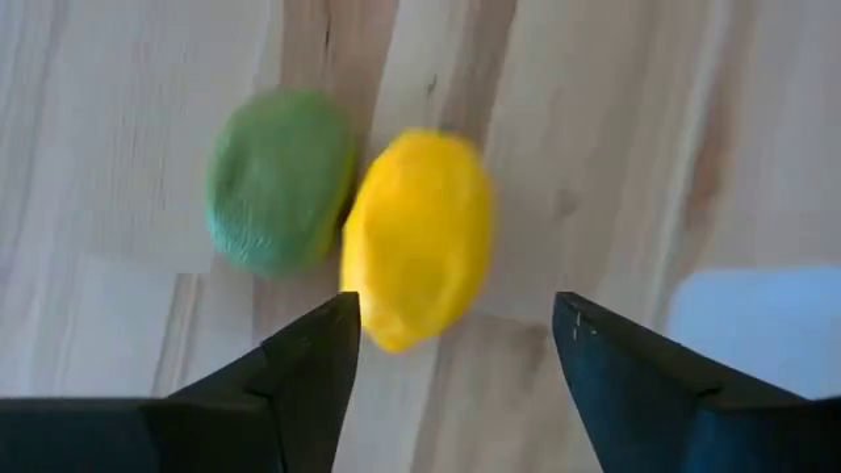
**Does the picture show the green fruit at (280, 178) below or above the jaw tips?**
The green fruit at (280, 178) appears above the jaw tips in the picture.

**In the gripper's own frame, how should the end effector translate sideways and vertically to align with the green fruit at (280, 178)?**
It's 5.0 cm to the left and 3.1 cm up.

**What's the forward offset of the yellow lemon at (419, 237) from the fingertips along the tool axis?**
About 2.0 cm, forward only.

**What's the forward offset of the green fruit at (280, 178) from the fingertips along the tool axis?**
About 2.2 cm, forward only.

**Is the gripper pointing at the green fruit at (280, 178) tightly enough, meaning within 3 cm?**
nope

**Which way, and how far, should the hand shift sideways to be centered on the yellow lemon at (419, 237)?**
Just about 1.1 cm to the left.

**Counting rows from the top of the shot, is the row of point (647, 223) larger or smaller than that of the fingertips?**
The row number is smaller for point (647, 223).

